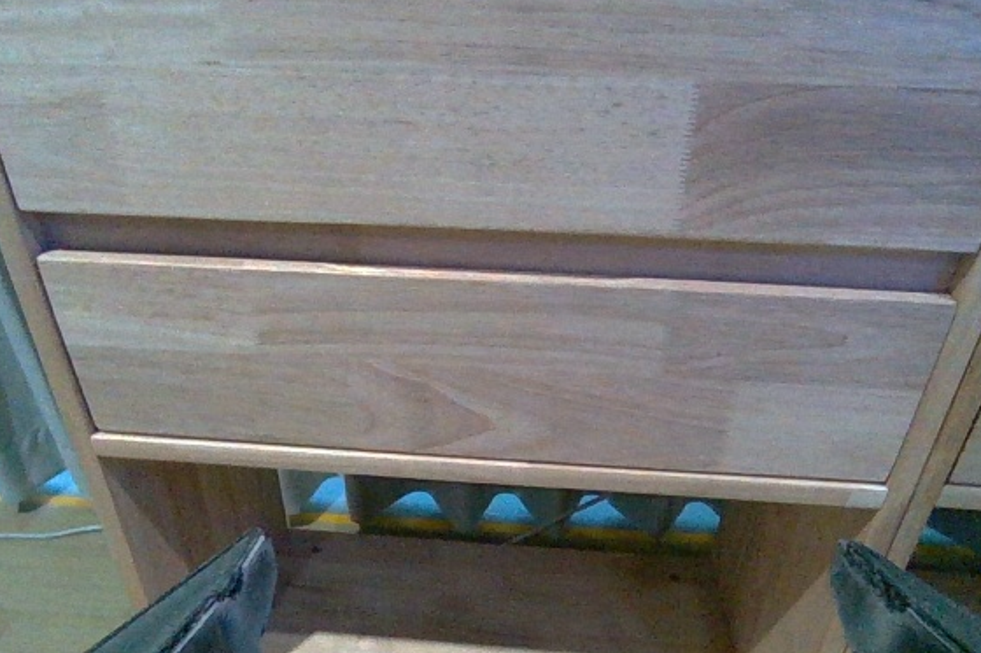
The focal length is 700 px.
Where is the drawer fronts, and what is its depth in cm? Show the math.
Pixel: (489, 359)
Edge pixels: (69, 349), (920, 393)
Span in pixels = √((920 − 69)² + (393 − 349)²) = 852 px
True span ≈ 53.8 cm
Depth = focal length × true span ÷ span in pixels = 700 × 53.8 ÷ 852 = 44.2 cm
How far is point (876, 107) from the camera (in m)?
0.33
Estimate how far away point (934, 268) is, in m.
0.38
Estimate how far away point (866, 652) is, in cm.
9.3
